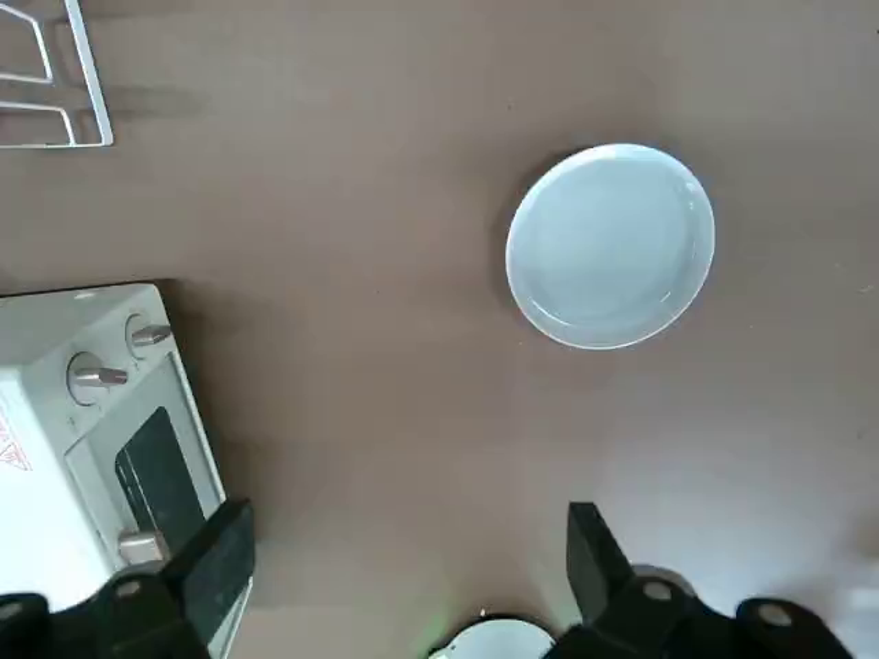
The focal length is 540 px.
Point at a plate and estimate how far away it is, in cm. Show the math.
Location: (611, 234)
Edge pixels: (507, 247), (713, 247)
Apparent size = 713 - 507 = 206 px
Physical size ≈ 18.3 cm
Depth = focal length × physical size / apparent size = 540 × 18.3 / 206 = 48.0 cm
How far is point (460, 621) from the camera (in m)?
0.672
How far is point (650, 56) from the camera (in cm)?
43.0
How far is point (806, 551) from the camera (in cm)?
63.6
